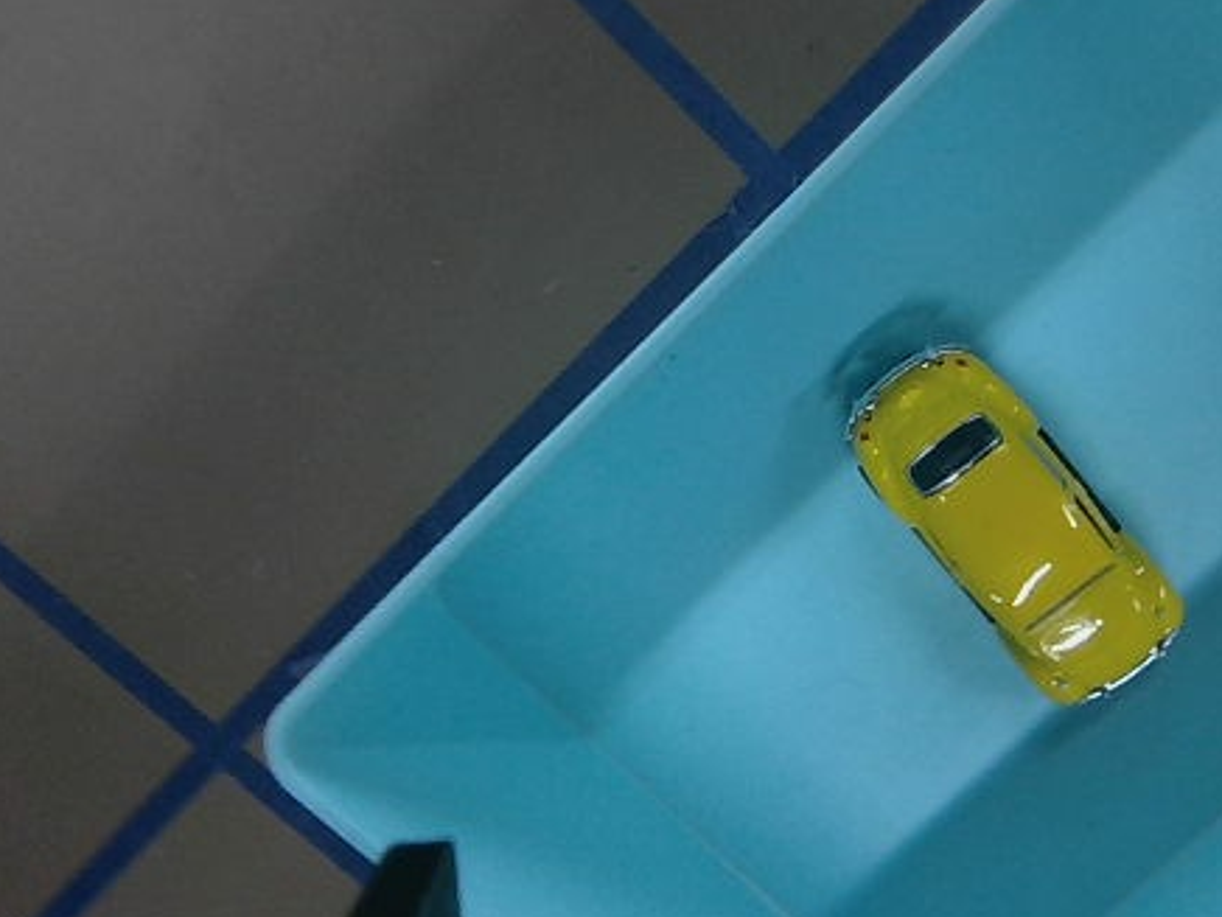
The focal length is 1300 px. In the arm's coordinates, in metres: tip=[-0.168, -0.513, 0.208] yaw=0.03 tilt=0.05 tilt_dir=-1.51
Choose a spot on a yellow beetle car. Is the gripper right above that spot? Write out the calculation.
Yellow beetle car: pixel (948, 444)
Where the gripper would land: (793, 480)
Error right in the picture: about 0.038 m
Error up in the picture: about 0.017 m
Picture right, in the arm's axes = (cos(yaw), sin(yaw)) = (cos(0.03), sin(0.03)) = (1.000, 0.030)
Picture up, in the arm's axes = (-sin(yaw), cos(yaw)) = (-0.030, 1.000)
Move = error right * picture right + error up * picture up = 0.038 * (1.000, 0.030) + 0.017 * (-0.030, 1.000) = (0.037, 0.018) m
Goal = tip + move = (-0.168, -0.513) + (0.037, 0.018) = (-0.131, -0.495) m
Distance to move = sqrt(0.037^2 + 0.018^2) = 0.041 m
Lined up (within 0.02 m)? 0.041 >= 0.02, so no
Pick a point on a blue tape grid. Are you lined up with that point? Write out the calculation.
Blue tape grid: pixel (774, 169)
Where the gripper would land: (793, 480)
Error right in the picture: about -0.003 m
Error up in the picture: about 0.087 m
Picture right, in the arm's axes = (cos(yaw), sin(yaw)) = (cos(0.03), sin(0.03)) = (1.000, 0.030)
Picture up, in the arm's axes = (-sin(yaw), cos(yaw)) = (-0.030, 1.000)
Move = error right * picture right + error up * picture up = -0.003 * (1.000, 0.030) + 0.087 * (-0.030, 1.000) = (-0.006, 0.087) m
Goal = tip + move = (-0.168, -0.513) + (-0.006, 0.087) = (-0.174, -0.426) m
Distance to move = sqrt((-0.006)^2 + 0.087^2) = 0.087 m
Lined up (within 0.02 m)? 0.087 >= 0.02, so no
